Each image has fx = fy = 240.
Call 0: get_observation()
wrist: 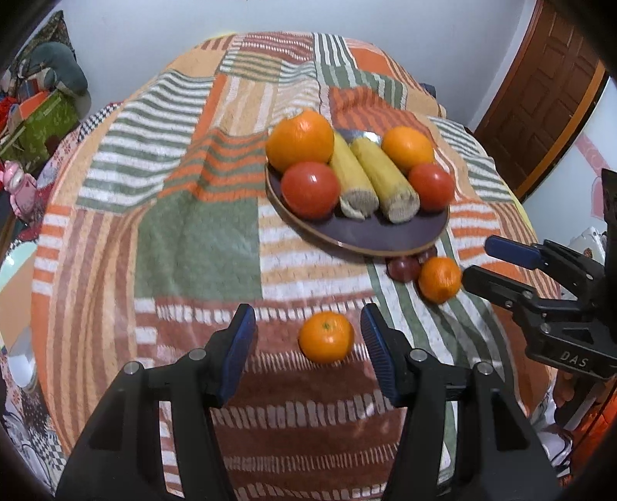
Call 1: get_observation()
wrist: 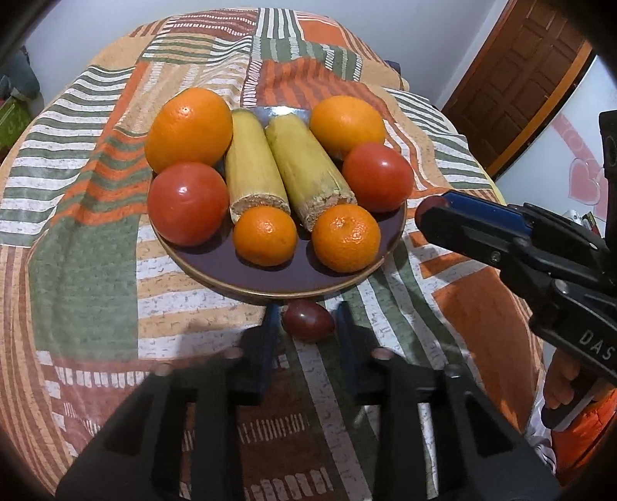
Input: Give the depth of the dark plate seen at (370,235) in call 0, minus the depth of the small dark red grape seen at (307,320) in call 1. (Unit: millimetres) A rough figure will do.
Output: 85
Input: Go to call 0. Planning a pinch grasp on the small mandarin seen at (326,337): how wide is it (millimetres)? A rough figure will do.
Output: 34
